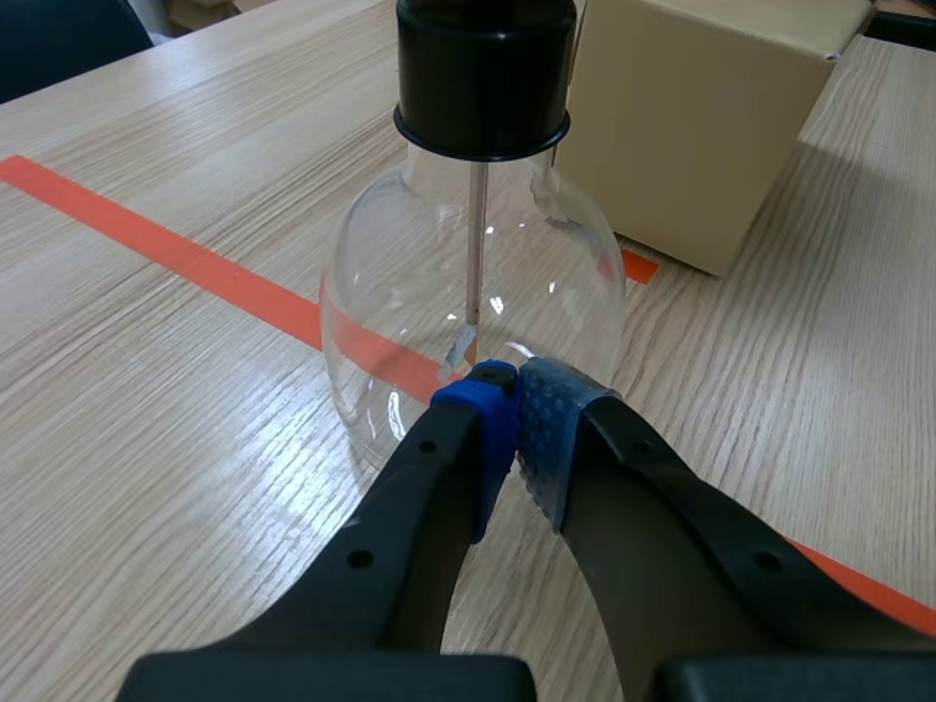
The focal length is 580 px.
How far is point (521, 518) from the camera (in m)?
0.188
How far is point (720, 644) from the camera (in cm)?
6.9
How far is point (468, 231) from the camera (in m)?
0.126
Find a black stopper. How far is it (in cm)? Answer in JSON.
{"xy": [481, 66], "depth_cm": 10.6}
